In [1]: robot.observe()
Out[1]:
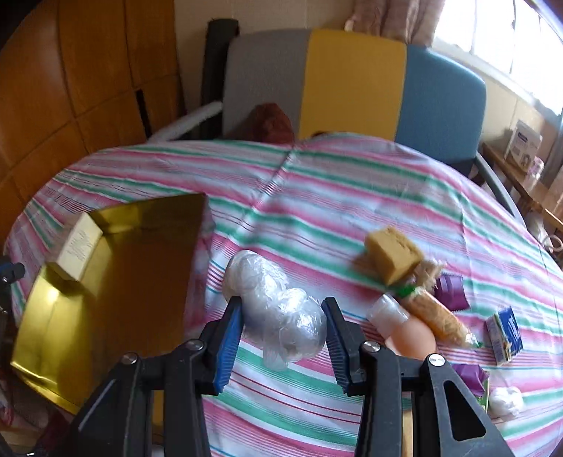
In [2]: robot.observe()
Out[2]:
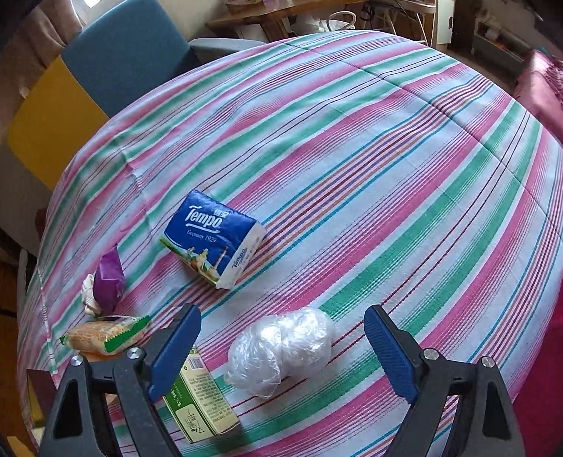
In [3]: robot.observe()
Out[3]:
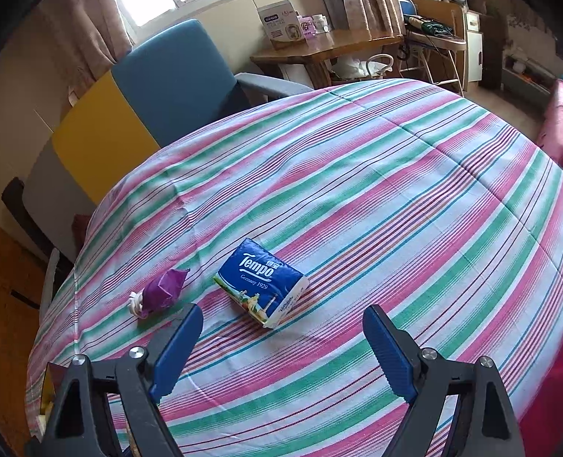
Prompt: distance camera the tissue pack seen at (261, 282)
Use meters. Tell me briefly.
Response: About 0.183 m from the camera.

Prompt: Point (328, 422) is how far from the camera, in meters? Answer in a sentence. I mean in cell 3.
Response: The depth is 0.119 m.

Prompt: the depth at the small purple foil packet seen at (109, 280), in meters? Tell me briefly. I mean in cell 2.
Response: Looks like 0.159 m.

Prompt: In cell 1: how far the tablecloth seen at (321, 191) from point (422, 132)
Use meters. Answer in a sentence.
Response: That's roughly 0.653 m.

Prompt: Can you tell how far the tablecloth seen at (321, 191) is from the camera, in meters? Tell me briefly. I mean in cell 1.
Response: 0.362 m, roughly.

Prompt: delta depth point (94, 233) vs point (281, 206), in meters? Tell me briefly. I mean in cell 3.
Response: Around 0.077 m, I think.

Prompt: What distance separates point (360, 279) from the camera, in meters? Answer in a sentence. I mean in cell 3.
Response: It's roughly 0.182 m from the lens.

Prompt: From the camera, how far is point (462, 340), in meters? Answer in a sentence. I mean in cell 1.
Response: I'd say 0.146 m.

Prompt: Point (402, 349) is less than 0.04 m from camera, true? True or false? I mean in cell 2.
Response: false

